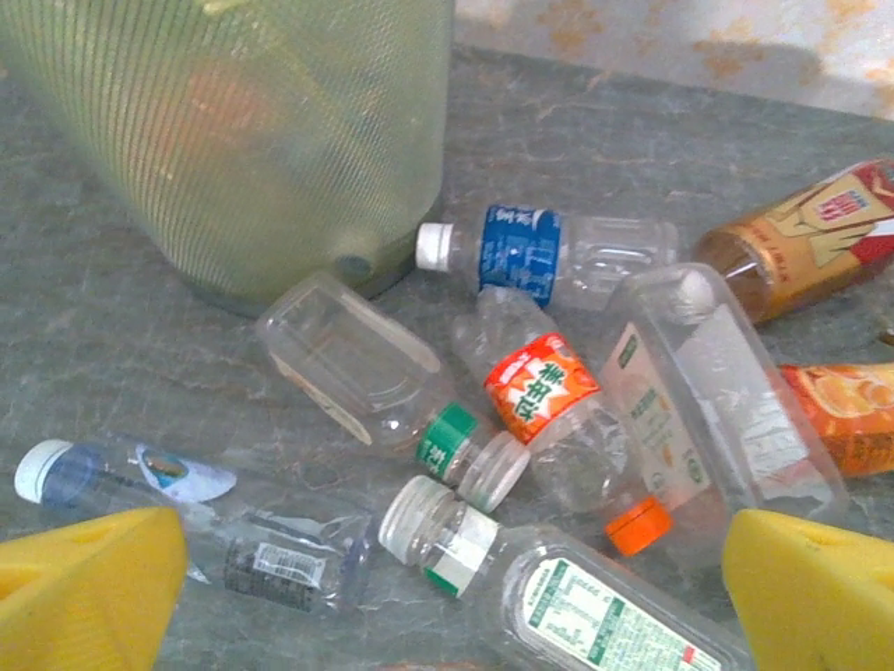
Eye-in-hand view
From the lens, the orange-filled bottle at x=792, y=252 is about 0.32m away.
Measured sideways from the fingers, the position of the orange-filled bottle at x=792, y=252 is 0.20m to the right.
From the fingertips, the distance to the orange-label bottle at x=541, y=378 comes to 0.19m.
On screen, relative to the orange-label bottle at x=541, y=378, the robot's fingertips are lower.
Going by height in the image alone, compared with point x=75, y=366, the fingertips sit lower.
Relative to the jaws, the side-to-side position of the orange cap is 0.09m to the right.
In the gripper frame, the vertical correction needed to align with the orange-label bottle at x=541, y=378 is 0.07m down.
